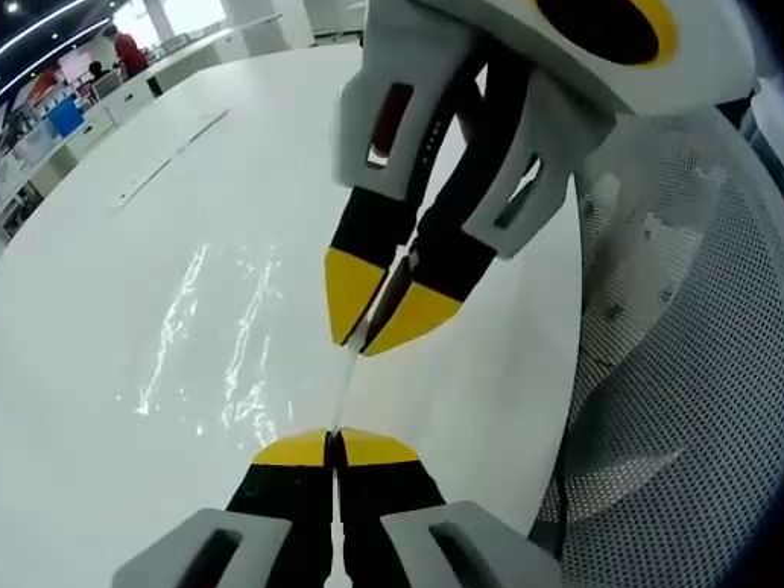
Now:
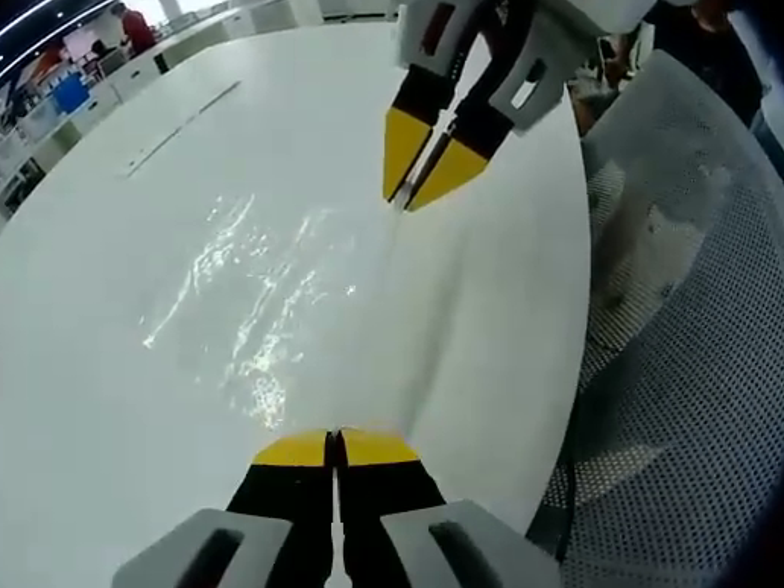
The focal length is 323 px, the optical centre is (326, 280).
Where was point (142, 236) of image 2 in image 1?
[132, 271]
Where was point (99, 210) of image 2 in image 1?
[92, 242]
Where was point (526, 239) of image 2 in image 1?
[514, 268]
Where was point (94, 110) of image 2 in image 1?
[90, 134]
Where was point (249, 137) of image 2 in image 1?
[237, 168]
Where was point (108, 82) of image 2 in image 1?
[103, 106]
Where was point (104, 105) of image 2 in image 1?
[98, 129]
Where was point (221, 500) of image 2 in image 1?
hidden
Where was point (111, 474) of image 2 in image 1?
[108, 506]
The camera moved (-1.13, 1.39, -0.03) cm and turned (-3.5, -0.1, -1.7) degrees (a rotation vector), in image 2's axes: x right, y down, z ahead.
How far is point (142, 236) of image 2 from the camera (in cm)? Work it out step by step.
Match in image 1: (132, 271)
Lens distortion: too large to triangulate
Depth by eye ≈ 31.9 cm
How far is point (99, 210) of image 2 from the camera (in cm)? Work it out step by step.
Match in image 1: (92, 242)
Lens distortion: too large to triangulate
Depth by eye ≈ 39.2 cm
